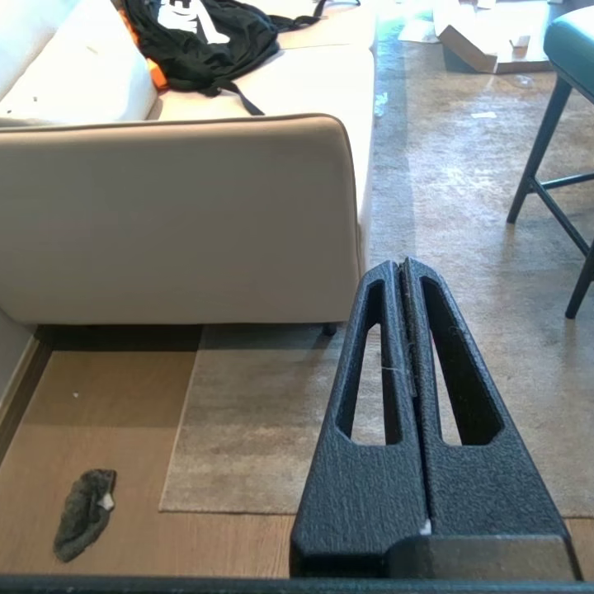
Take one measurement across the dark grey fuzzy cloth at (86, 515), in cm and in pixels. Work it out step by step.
Physical size: about 9.7 cm
Edges: (63, 509), (107, 521)
Size in pixels = sqrt((107 - 63)^2 + (521 - 509)^2) = 46 px
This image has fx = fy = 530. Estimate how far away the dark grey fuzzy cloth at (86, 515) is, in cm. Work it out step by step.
Depth = focal length * physical size / size in pixels = 530 * 9.7 / 46 = 111.8 cm
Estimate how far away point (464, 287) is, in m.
1.437
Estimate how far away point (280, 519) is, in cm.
110.5
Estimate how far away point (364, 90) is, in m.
1.331
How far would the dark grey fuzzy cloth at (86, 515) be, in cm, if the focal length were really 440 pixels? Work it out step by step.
Depth = focal length * physical size / size in pixels = 440 * 9.7 / 46 = 92.8 cm
